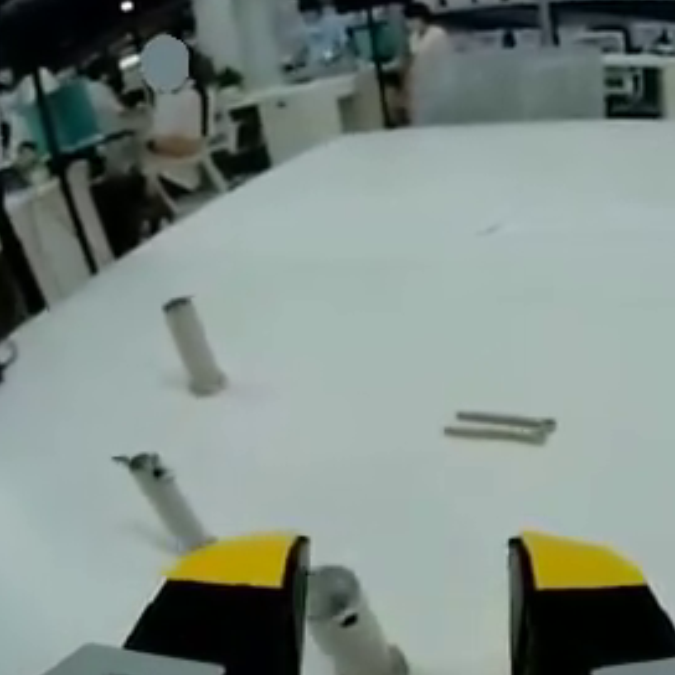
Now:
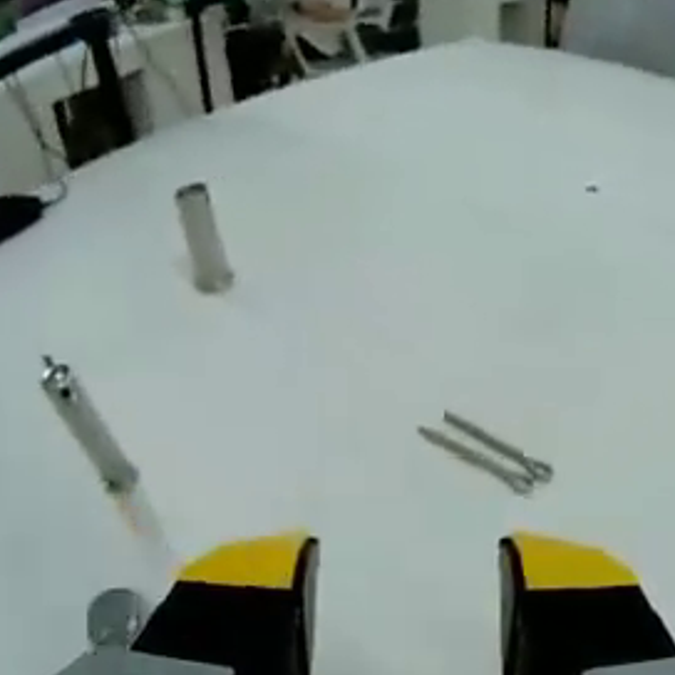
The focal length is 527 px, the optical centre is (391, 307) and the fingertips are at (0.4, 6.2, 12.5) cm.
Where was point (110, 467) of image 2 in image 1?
[195, 537]
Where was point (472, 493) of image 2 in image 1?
[494, 462]
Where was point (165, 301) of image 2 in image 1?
[170, 411]
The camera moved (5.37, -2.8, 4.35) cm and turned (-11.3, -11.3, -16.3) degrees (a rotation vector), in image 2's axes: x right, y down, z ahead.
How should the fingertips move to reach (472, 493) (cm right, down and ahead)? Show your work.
In image 1: (494, 462)
Lens distortion: small
Corrected for the turn = (494, 462) rotated by (11.3, 11.3, 16.3) degrees = (565, 397)
Parallax in y = 397 - 493 = -96 px
Pixels from centre = 397 - 307 = 90 px
Depth = (focal length * move down - pixels from centre * move ahead) / parallax = (527 * (-2.8) - 90 * 4.35) / (-96) = (-1475.6 - 391.5) / (-96) = -1867.1 / (-96) = 19.4 cm
Right of the camera: about 3.2 cm
Down from the camera: about 7.3 cm
Offset = (right, down, depth) - fingertips = (3.2, 7.3, 19.4) - (0.4, 6.2, 12.5) = (2.8, 1.1, 6.9) cm
If I closed now, would that point be between the fingertips? no
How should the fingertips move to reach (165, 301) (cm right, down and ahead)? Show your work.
In image 1: (170, 411)
Lens distortion: significant, but it mostly cancels in the depth
Corrected for the turn = (170, 411) rotated by (11.3, 11.3, 16.3) degrees = (280, 257)
Parallax in x = 280 - 165 = 115 px
Pixels from centre = 280 - 391 = -111 px
Depth = (focal length * move right - pixels from centre * move ahead) / parallax = (527 * 5.37 - (-111) * 4.35) / 115 = (2829.99 - (-482.85)) / 115 = 3312.84 / 115 = 28.8 cm
Right of the camera: about -13.2 cm
Down from the camera: about -0.4 cm
Offset = (right, down, depth) - fingertips = (-13.2, -0.4, 28.8) - (0.4, 6.2, 12.5) = (-13.6, -6.6, 16.3) cm
If I closed now, would that point be between the fingertips? no
